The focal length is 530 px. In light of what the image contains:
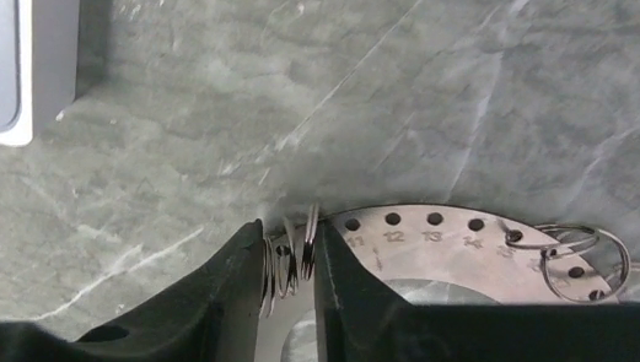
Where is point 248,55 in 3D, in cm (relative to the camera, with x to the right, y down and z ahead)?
(-1.7, -3.0, 12.7)

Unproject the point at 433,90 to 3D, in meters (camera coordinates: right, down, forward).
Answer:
(0.027, -0.022, 0.130)

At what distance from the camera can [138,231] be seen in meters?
0.161

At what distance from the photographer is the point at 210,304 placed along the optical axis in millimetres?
88

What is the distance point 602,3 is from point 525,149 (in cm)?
3.9

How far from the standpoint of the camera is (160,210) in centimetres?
15.6

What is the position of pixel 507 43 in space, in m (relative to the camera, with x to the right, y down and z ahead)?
(0.043, -0.032, 0.122)

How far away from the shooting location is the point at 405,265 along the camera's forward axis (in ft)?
0.524

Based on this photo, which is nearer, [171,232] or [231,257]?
[231,257]

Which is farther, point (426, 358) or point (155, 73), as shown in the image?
point (155, 73)

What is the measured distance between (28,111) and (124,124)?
0.093 feet

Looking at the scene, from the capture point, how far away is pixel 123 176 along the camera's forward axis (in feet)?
0.490

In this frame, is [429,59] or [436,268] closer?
[429,59]

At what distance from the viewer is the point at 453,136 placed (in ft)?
0.448

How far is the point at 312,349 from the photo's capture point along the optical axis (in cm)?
18.3

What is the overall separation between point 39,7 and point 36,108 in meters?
0.023

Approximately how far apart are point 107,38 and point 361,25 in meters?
0.061

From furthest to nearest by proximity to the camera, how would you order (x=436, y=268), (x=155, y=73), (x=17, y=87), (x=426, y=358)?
1. (x=436, y=268)
2. (x=155, y=73)
3. (x=17, y=87)
4. (x=426, y=358)

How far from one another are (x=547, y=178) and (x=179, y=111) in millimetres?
98

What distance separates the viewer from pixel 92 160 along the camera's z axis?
5.79 inches

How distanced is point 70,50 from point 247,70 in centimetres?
4.2

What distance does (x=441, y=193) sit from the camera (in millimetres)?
147

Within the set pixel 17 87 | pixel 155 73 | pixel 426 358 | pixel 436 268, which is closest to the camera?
pixel 426 358
